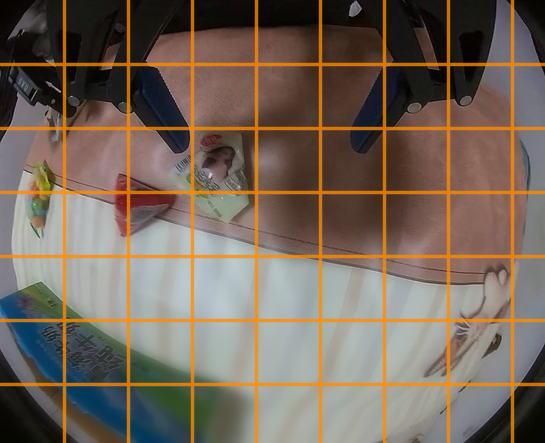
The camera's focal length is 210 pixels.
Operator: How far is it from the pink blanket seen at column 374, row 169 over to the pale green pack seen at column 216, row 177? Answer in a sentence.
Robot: It's about 136 mm.
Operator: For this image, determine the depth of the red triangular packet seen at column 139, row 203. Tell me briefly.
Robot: Somewhere near 153 mm.
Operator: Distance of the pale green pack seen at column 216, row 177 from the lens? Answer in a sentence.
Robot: It's 159 mm away.
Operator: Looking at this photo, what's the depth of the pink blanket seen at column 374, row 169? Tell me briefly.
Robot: 168 mm.
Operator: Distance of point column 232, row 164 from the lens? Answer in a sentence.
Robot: It's about 160 mm away.
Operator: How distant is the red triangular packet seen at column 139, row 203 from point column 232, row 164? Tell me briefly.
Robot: Somewhere around 88 mm.
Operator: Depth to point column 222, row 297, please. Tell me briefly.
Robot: Estimated at 165 mm.
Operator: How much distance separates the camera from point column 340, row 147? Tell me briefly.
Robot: Roughly 167 mm from the viewpoint.
